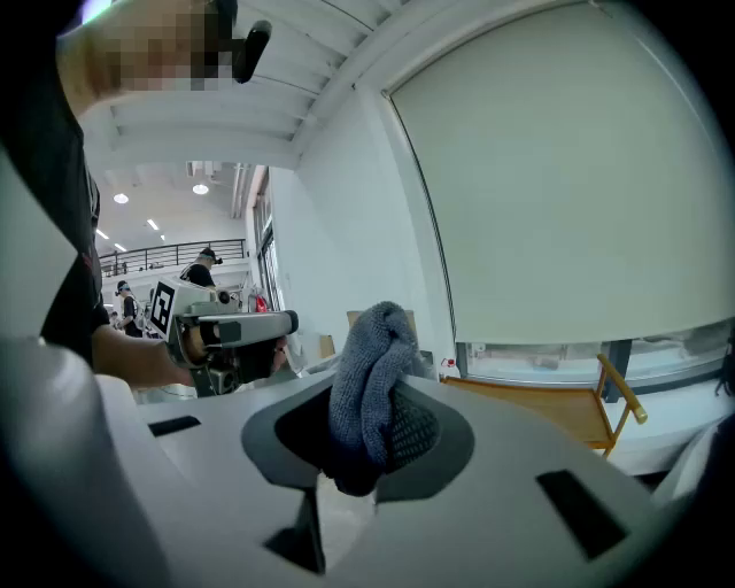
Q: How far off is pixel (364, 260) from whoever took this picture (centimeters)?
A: 110.2 cm.
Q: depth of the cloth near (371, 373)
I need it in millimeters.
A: 78 mm.
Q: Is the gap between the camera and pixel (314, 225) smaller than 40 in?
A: No.
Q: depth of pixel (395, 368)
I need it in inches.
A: 3.1 in.
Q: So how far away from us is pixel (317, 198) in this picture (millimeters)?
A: 1441 mm.
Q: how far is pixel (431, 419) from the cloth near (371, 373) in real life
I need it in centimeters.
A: 3.4 cm.
